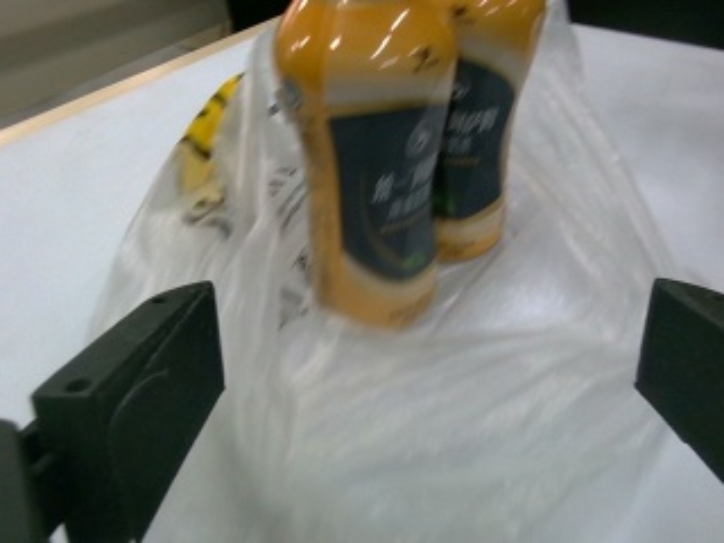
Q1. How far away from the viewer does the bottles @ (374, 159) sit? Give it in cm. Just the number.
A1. 16.4

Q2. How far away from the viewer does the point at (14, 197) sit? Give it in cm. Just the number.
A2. 31.9

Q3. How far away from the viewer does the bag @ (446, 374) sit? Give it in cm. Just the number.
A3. 20.8

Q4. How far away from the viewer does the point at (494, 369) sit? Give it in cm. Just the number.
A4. 21.0

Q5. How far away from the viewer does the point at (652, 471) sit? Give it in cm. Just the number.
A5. 17.7

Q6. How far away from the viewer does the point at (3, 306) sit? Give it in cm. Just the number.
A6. 25.3

